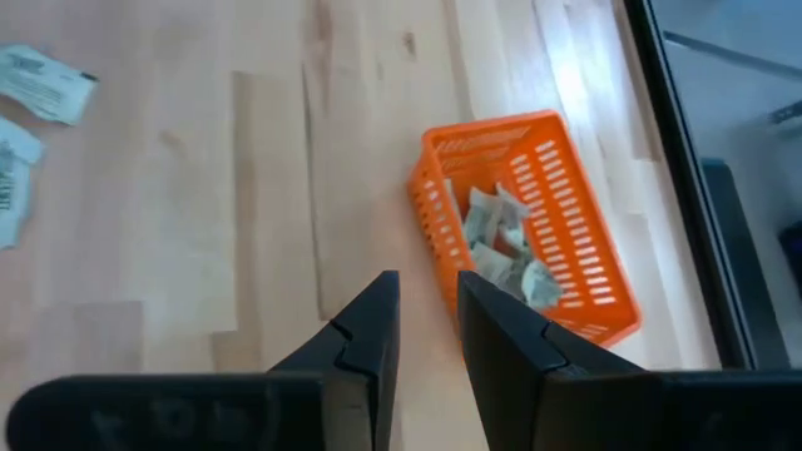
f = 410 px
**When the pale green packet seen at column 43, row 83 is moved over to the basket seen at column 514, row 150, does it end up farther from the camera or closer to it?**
farther

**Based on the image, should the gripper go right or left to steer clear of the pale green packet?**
right

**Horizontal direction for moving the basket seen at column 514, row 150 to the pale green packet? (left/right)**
left

